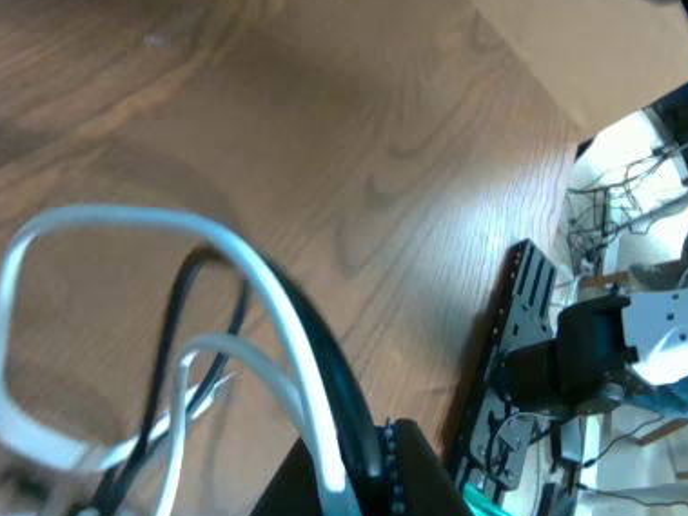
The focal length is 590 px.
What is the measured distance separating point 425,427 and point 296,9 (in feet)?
1.488

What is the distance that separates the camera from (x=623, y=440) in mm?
2235

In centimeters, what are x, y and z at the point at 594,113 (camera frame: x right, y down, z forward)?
(41.6, -23.9, 95.6)

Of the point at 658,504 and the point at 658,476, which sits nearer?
the point at 658,504

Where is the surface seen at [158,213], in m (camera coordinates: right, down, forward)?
(-0.135, -0.033, 0.436)

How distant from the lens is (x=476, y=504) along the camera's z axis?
0.503m

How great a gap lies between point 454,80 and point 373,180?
0.263 meters

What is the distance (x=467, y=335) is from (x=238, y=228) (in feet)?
0.890

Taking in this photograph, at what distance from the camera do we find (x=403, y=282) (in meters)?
0.585

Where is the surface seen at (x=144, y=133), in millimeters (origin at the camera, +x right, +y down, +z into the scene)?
(-157, -98, 468)

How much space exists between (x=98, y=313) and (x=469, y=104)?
0.567 meters

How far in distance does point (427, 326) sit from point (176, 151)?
28.6cm

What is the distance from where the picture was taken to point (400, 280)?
1.916 feet

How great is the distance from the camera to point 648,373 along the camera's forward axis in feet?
1.495

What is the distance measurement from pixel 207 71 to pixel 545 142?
55.5 cm

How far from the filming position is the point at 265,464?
43.2 cm

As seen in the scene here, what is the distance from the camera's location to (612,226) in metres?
2.703

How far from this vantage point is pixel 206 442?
0.411m

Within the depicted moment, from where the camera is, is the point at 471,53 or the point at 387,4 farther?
the point at 471,53

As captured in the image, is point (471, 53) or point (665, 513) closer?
point (471, 53)

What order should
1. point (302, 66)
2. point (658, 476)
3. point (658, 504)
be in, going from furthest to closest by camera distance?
point (658, 476), point (658, 504), point (302, 66)

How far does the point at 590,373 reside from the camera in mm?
482

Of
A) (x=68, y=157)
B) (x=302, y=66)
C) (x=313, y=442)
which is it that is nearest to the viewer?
(x=313, y=442)
